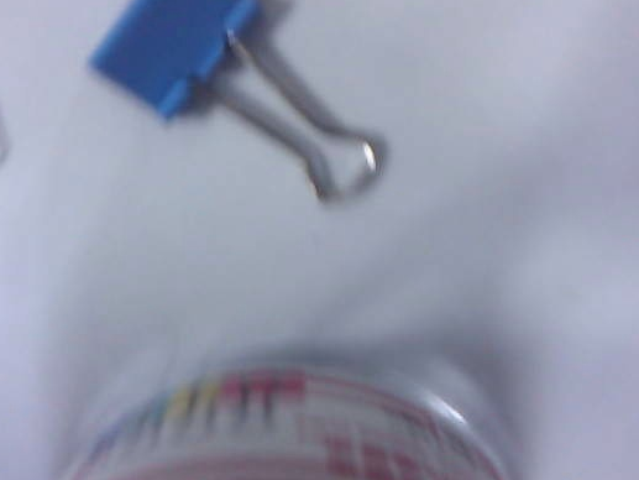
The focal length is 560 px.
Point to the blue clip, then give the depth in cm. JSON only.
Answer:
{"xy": [178, 27], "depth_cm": 9.0}

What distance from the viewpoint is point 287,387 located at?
0.320 ft

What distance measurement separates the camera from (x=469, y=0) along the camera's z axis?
0.309 feet

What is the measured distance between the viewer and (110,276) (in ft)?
0.35

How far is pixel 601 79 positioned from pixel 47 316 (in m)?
0.11

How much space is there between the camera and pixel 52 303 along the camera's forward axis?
10.9 centimetres

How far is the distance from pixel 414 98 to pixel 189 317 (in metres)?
0.06

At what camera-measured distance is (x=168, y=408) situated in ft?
0.32

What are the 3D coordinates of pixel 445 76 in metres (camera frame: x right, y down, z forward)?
(0.022, -0.029, 0.097)

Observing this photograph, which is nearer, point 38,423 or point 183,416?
point 183,416

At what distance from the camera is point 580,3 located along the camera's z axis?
9.4cm

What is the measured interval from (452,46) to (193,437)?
3.02 inches

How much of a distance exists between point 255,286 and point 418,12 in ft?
0.19

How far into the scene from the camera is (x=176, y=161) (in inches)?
4.02

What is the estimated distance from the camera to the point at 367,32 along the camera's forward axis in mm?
96

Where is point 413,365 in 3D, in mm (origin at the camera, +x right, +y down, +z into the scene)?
(18, 25, 110)
